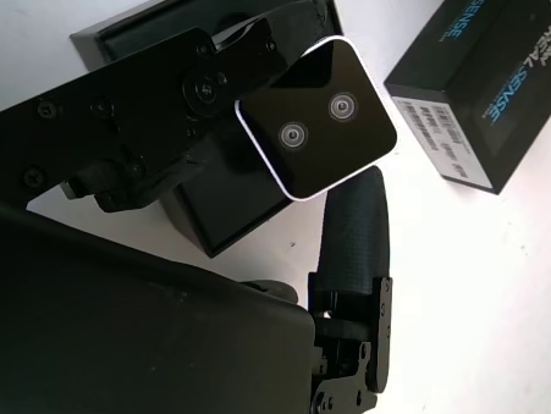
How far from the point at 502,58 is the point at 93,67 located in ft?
0.702

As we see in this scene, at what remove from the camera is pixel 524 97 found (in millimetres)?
283

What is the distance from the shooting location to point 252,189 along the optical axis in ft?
0.584

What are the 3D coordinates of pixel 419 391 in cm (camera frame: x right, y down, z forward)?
(11.0, 14.0, 36.9)

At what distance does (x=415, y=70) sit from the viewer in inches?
10.08

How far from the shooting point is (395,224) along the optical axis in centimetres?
29.3

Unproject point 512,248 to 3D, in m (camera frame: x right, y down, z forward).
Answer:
(0.186, 0.033, 0.377)

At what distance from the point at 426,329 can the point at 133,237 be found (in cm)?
23.6

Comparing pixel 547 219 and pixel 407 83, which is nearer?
pixel 407 83

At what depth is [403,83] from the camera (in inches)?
10.08

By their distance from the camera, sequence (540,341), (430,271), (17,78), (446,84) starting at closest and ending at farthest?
(17,78)
(446,84)
(430,271)
(540,341)

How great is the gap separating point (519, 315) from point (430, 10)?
0.285 meters

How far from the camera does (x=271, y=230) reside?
0.799 feet

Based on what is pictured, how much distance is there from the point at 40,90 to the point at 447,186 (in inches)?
9.51

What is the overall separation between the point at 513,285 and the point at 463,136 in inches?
7.77

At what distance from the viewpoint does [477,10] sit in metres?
0.256

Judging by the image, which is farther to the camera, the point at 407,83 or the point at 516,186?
the point at 516,186

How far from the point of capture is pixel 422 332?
1.138 feet

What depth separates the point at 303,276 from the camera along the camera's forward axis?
0.875 ft

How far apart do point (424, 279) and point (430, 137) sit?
10.5 centimetres

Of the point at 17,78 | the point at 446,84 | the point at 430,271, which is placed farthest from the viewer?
the point at 430,271

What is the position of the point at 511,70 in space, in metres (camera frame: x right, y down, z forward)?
(0.133, -0.077, 0.267)

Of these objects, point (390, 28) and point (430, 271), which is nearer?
point (390, 28)
